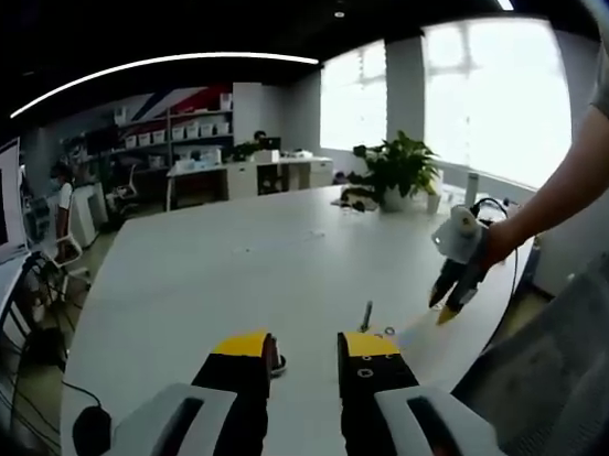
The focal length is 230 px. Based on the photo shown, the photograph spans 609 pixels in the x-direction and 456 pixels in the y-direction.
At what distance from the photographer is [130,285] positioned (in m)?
0.46

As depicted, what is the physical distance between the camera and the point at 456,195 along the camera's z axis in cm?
123.8

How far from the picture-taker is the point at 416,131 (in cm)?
227.1

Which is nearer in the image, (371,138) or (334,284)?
(334,284)

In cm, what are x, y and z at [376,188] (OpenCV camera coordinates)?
(30.2, -16.3, 93.3)

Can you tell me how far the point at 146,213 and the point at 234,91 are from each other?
10.989 ft

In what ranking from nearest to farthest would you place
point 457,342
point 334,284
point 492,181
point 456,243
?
1. point 456,243
2. point 457,342
3. point 334,284
4. point 492,181

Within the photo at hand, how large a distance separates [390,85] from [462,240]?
293.3cm

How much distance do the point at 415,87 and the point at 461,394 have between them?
283.9 cm

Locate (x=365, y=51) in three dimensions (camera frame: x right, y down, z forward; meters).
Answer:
(0.936, -2.660, 2.679)

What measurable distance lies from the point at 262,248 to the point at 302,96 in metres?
4.75

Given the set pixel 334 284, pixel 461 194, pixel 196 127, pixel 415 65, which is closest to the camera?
pixel 334 284

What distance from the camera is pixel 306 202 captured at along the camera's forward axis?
114.9 centimetres

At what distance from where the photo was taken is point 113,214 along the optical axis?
305.5 cm

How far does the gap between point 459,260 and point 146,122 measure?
5.77 meters

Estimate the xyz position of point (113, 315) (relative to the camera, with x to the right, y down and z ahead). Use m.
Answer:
(-0.414, 0.190, 0.351)

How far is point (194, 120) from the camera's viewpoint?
14.432 ft

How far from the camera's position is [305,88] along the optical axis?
4303 millimetres

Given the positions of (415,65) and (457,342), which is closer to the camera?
(457,342)

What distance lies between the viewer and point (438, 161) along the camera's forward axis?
2.15 metres

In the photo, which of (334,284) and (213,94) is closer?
(334,284)

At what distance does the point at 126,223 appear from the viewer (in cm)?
89.7

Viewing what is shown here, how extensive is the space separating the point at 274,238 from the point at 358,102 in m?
3.21
